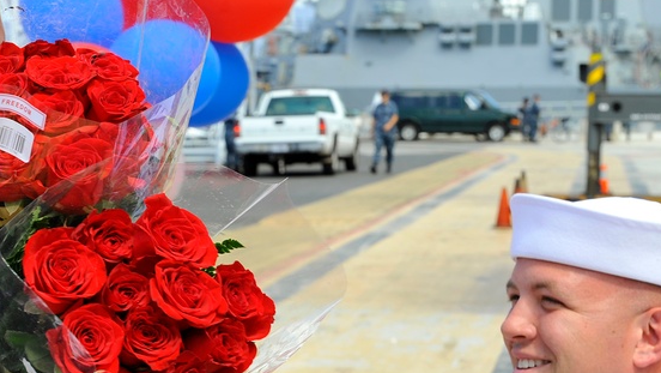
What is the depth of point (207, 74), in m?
5.066
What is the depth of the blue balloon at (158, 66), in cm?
190.8
